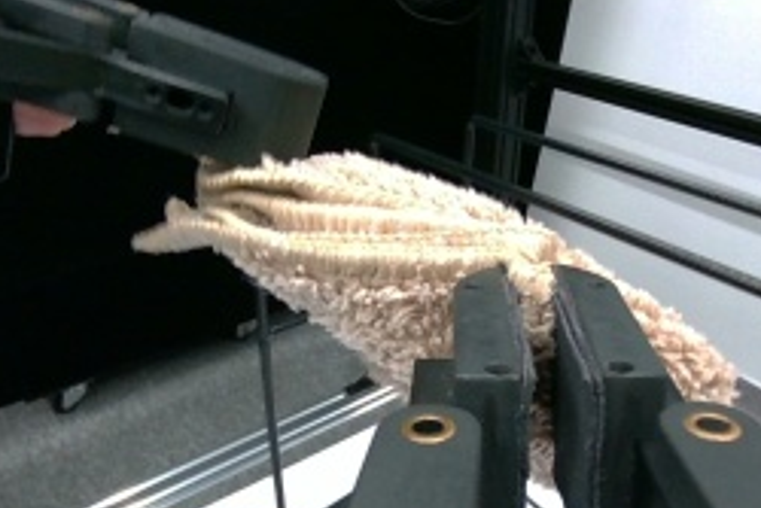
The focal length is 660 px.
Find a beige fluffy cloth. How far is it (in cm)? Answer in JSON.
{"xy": [351, 232], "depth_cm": 13.9}
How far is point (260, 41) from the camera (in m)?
1.19
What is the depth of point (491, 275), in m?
0.11
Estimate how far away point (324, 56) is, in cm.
127.7
